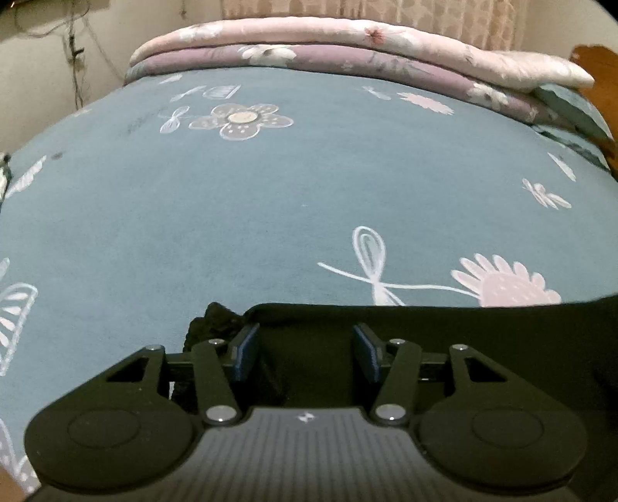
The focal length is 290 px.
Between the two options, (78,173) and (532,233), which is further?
(78,173)

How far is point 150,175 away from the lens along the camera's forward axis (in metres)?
0.32

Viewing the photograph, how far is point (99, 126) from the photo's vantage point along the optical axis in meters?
0.47

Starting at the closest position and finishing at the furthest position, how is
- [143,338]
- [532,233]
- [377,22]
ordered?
[143,338]
[532,233]
[377,22]

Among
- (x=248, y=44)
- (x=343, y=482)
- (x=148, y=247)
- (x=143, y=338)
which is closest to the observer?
(x=343, y=482)

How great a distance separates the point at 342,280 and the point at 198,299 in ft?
0.36

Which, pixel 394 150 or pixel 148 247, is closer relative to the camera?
pixel 148 247

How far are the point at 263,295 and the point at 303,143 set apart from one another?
0.840 ft

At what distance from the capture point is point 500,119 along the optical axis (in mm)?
669

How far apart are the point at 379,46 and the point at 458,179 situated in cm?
70.7

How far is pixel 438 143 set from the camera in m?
0.42

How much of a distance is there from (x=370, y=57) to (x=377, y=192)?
0.74 meters

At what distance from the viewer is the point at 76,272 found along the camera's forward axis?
208mm

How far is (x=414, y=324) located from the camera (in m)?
0.17

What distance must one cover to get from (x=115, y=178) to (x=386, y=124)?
444 mm

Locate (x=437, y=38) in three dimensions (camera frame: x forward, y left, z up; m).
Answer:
(0.670, -0.438, 0.738)

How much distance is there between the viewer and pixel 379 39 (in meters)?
0.71

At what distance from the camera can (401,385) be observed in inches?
2.88

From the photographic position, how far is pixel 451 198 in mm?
312

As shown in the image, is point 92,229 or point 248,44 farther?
point 248,44

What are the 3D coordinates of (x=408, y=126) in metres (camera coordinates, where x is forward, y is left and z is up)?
(0.467, -0.189, 0.248)

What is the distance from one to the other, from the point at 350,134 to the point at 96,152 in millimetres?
433

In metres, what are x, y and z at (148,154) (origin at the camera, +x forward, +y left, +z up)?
(0.357, 0.230, 0.156)
